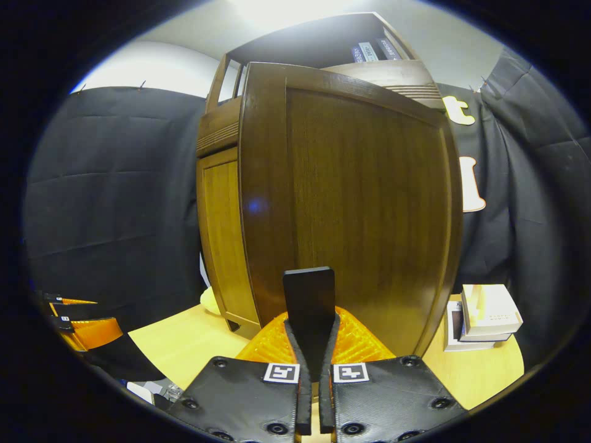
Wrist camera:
Please compute the straight-line distance between the spot at pixel x=430, y=98 and the spot at pixel x=225, y=334. [centimeters] Roughly is fine.
83

Guess how far the spot at pixel x=430, y=98 is from the lens. [centimeters] Roughly is fine.
19

Work out how far the spot at pixel x=332, y=215 is from the camera's viewpoint. [centimeters] Roughly is fine.
17

Which is the more faraway one, the spot at pixel x=168, y=249 or the spot at pixel x=225, y=334?
spot at pixel x=168, y=249

Now find how far the spot at pixel x=332, y=215 is from the spot at pixel x=470, y=193. [centimeters] Roughly is fine.
88

the camera and the spot at pixel x=470, y=193 less than 30 centimetres apart? Return a boolean.
false

From this vantage point, how far off is the spot at pixel x=361, y=308, in centimeters? Roughly is fine.
19

